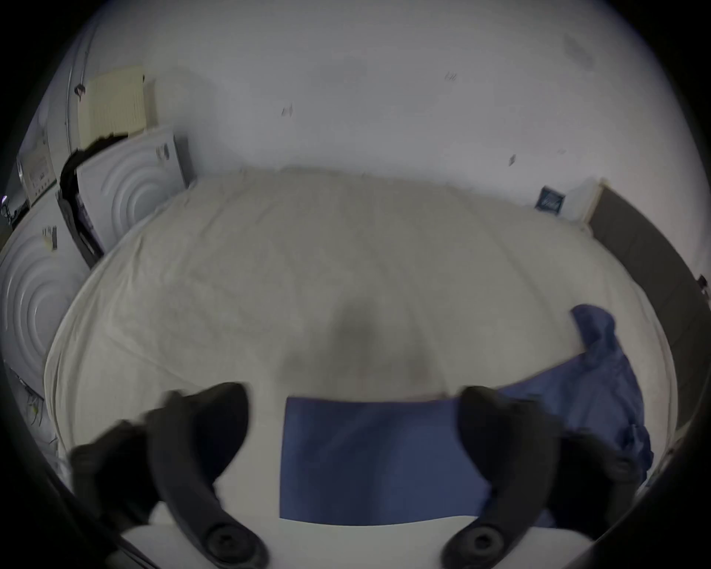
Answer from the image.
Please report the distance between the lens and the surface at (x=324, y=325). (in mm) ~240 mm
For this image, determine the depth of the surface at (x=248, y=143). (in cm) ~76.3 cm
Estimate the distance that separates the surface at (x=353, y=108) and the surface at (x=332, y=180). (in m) ~0.368 m
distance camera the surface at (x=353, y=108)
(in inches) ~25.2 in
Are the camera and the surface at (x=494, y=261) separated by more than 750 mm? no
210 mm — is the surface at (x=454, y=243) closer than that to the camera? no
